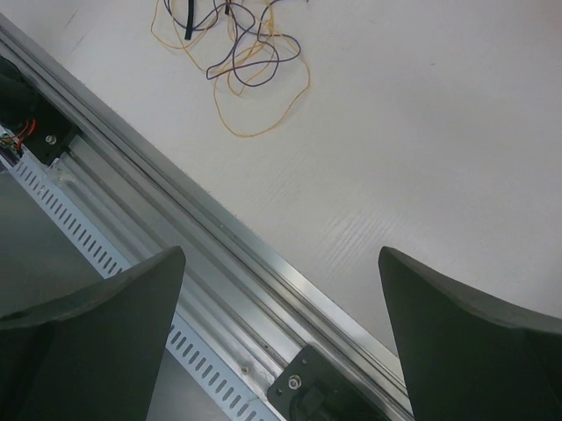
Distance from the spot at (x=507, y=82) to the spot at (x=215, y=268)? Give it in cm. I'd say 36.0 centimetres.
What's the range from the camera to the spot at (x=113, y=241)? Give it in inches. Its depth is about 16.9 inches.
